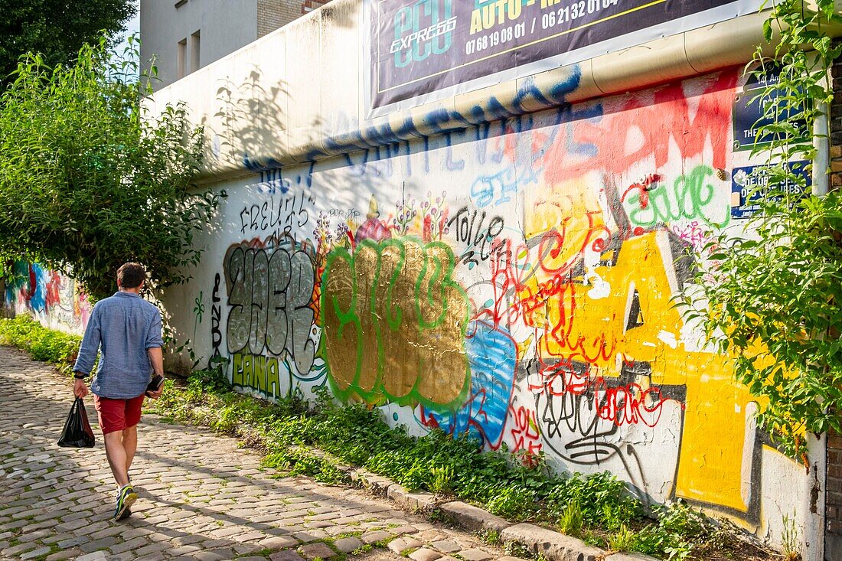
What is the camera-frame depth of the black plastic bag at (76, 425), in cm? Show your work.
Edge pixels: (77, 397), (77, 448)
Physical size across the view ≈ 38.3 cm
Size in pixels = 448 - 397 = 51 px
Focal length ≈ 720 px
Depth = focal length · physical size / size in pixels = 720 · 38.3 / 51 = 540.7 cm
